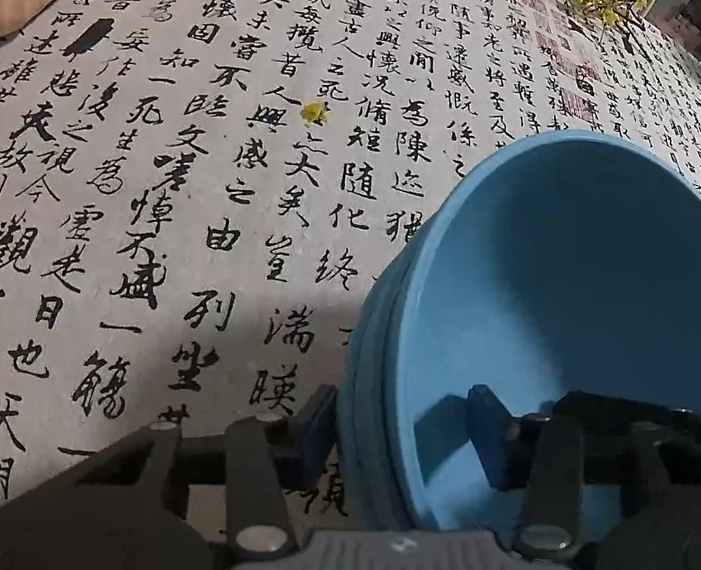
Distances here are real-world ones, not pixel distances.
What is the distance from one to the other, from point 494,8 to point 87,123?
378 millimetres

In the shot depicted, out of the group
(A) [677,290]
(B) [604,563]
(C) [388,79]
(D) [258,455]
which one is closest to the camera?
(B) [604,563]

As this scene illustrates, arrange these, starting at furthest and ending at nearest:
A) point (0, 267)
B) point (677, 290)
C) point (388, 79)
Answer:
point (388, 79)
point (0, 267)
point (677, 290)

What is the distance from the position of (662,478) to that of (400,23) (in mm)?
359

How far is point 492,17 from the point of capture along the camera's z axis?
0.393 metres

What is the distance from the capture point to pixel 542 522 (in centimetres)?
6.1

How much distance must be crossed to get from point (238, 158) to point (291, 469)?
180 mm

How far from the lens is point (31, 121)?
20.9 cm

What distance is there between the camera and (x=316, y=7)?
0.316m

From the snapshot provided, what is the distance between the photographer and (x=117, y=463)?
8.4 cm

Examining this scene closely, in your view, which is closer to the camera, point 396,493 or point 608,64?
point 396,493

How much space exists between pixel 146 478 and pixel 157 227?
0.156 meters

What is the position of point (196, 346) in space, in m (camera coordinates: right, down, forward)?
(-0.064, 0.025, 0.193)

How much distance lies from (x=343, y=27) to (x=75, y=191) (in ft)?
0.708

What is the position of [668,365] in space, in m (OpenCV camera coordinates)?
(0.124, 0.033, 0.161)

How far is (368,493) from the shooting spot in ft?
0.326

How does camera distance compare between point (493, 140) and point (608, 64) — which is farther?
point (608, 64)

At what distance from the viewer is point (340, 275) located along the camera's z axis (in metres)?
0.228

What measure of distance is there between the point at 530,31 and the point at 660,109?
0.590 feet

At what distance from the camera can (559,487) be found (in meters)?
0.070

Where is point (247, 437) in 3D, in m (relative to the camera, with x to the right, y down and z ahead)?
(-0.021, 0.030, 0.094)

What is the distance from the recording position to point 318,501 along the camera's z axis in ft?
0.593
